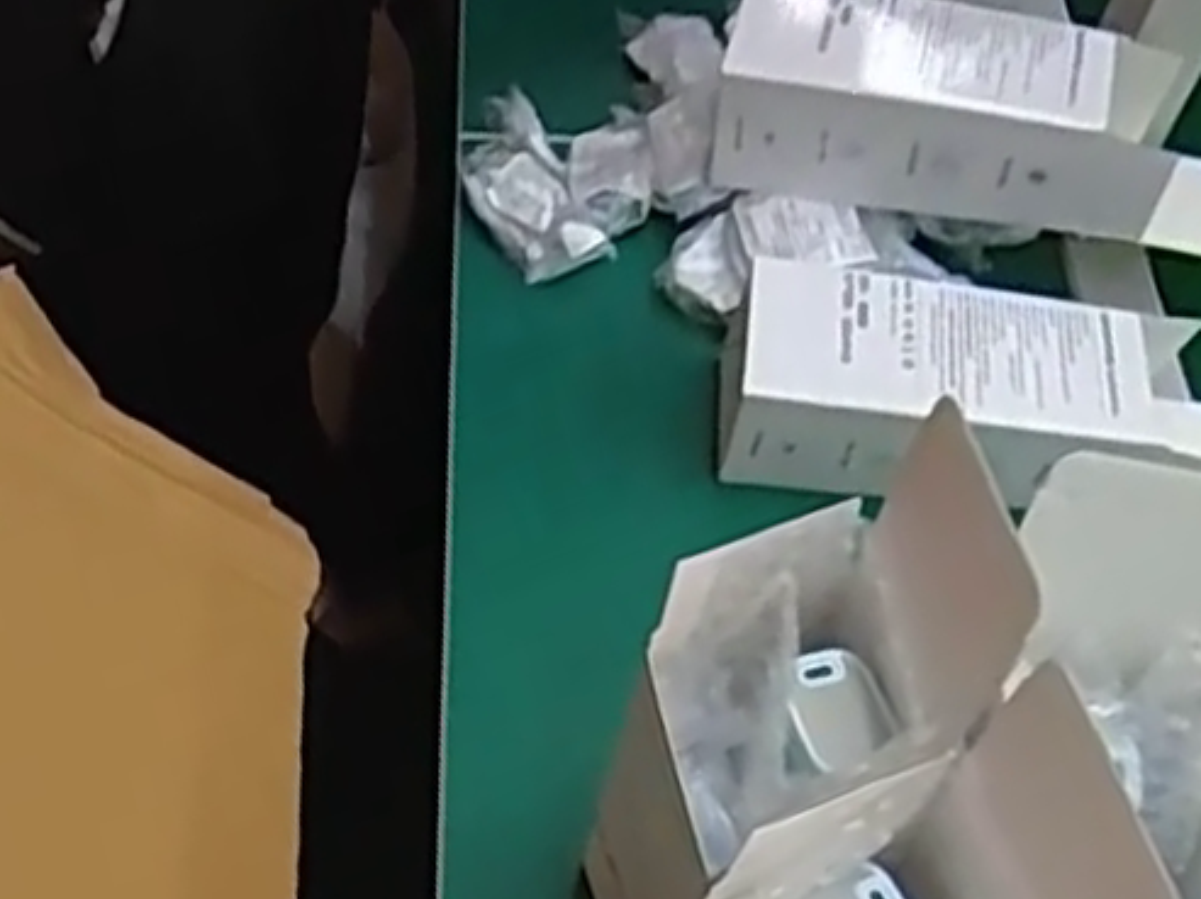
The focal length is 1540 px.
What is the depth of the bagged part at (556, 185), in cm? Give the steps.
Endpoints: (526, 96), (527, 284)
True size: about 9.2 cm
Apparent size = sqrt((527 - 526)^2 + (284 - 96)^2) = 188 px
Distance = focal length * true size / apparent size = 1540 * 9.2 / 188 = 75.4 cm
